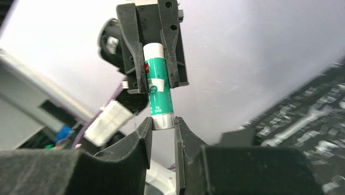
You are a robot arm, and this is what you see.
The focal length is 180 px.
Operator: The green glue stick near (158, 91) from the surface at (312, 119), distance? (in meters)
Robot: approx. 0.583 m
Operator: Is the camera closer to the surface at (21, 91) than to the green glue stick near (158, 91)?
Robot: no
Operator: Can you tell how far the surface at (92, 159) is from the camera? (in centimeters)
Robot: approx. 4.1 cm
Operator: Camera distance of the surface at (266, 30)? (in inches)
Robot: approx. 24.5 in
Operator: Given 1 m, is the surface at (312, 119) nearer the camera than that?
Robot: yes
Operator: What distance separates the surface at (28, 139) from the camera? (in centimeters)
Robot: approx. 261.6 cm
